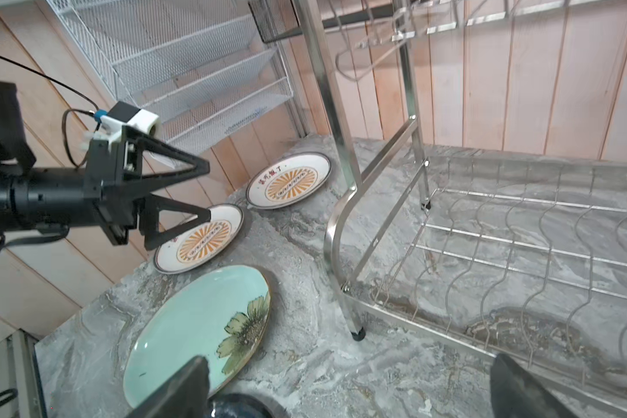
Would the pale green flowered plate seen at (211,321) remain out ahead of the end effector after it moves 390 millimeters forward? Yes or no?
No
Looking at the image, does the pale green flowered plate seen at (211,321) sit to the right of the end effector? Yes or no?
No
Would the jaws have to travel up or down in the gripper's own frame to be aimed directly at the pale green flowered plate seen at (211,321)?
Down
